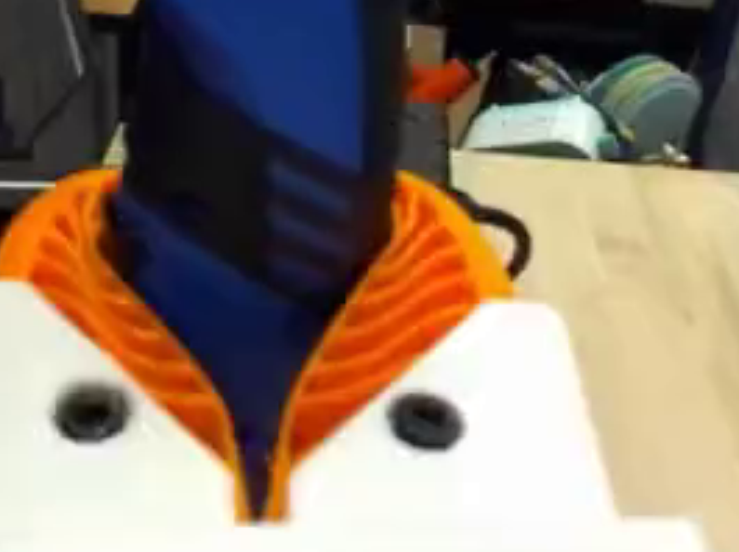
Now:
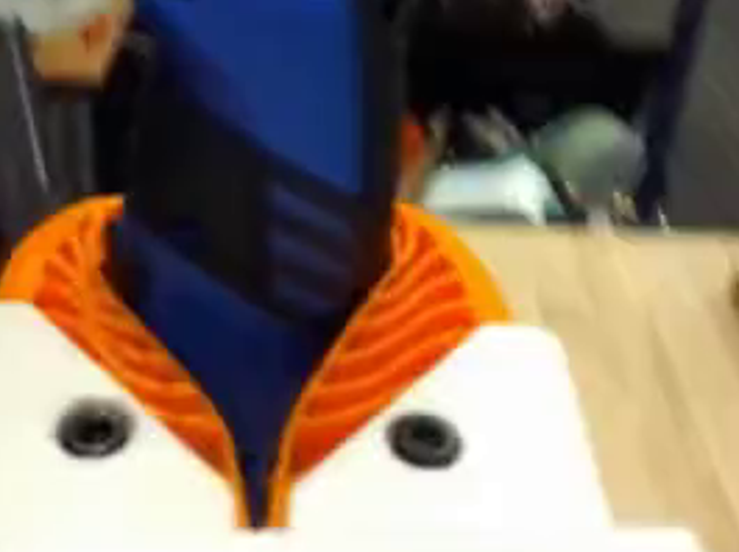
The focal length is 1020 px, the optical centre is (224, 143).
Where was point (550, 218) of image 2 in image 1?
[606, 155]
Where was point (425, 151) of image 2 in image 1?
[471, 92]
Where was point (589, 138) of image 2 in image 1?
[644, 81]
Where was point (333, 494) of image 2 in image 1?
on the gripper
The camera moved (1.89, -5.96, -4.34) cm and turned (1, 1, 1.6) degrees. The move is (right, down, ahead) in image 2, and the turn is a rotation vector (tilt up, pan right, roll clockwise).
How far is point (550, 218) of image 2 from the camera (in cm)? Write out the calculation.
Match in image 1: (606, 155)
Lens distortion: small
Without the rotation = (606, 155) rotated by (-1, -1, -1.6) degrees = (586, 162)
Shift in y = 162 − 218 = -56 px
Pixels from centre = 162 − 143 = 19 px
Depth = (focal length × move down − pixels from centre × move ahead) / shift = (1020 × (-5.96) − 19 × (-4.34)) / (-56) = (-6079.2 − (-82.46)) / (-56) = -5996.74 / (-56) = 107.1 cm
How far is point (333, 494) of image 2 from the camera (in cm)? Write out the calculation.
Match in image 1: it moves with the camera, so can't triangulate
Depth ≈ 11.0 cm
